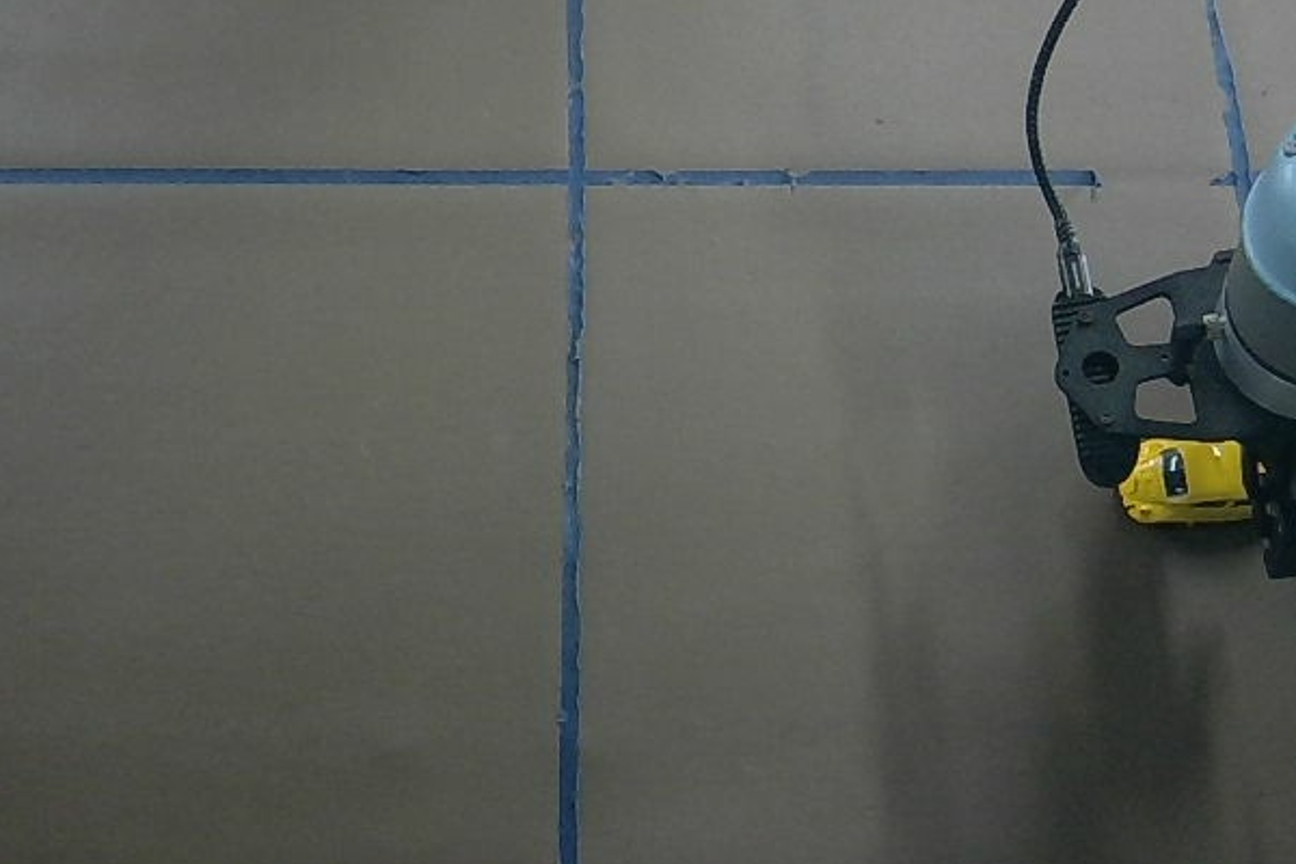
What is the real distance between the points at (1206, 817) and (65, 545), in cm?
61.5
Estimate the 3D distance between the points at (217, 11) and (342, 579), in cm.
36.9
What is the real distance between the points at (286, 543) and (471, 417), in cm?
12.2
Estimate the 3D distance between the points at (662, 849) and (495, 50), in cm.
47.9
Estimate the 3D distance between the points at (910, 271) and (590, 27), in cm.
24.8
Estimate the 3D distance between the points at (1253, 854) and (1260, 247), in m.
0.40
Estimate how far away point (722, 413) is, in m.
0.85
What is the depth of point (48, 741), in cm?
77.8
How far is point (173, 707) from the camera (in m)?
0.79
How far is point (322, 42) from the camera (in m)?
0.93
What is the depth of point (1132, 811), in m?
0.77
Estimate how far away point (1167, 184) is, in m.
0.90
